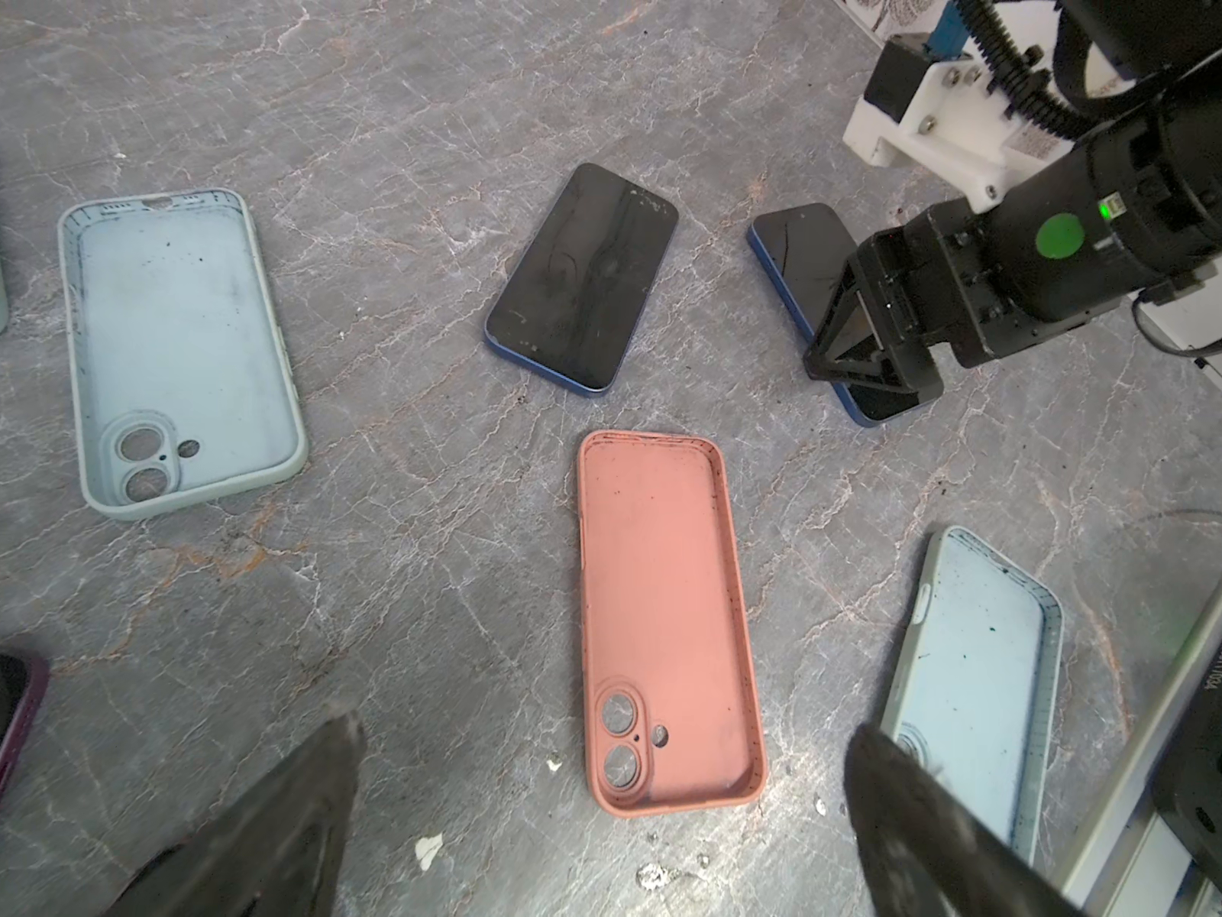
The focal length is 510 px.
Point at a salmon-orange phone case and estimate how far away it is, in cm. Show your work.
Location: (673, 720)
Endpoints: (583, 627), (745, 609)
Span in pixels = √((745 − 583)² + (627 − 609)²) = 163 px
Physical span ≈ 7.5 cm
Distance = focal length × physical span ÷ span in pixels = 510 × 7.5 ÷ 163 = 23.5 cm
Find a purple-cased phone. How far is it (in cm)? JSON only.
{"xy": [37, 670], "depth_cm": 17.3}
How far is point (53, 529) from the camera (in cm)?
19.3
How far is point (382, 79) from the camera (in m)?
0.320
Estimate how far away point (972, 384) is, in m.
0.332
